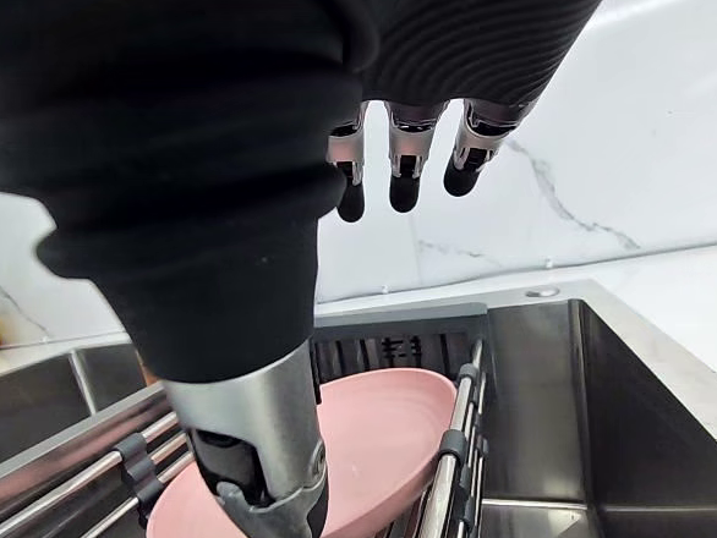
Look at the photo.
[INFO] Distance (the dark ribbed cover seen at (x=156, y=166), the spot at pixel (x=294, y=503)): 2.8 inches
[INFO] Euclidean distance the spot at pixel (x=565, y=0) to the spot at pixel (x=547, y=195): 16.0 inches
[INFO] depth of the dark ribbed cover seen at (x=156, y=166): 1.8 inches
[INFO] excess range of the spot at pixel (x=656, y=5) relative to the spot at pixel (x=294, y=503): 12.3 inches
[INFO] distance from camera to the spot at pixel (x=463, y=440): 6.3 inches
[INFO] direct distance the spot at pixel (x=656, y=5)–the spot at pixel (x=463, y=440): 19.2 inches
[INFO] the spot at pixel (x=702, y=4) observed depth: 14.8 inches
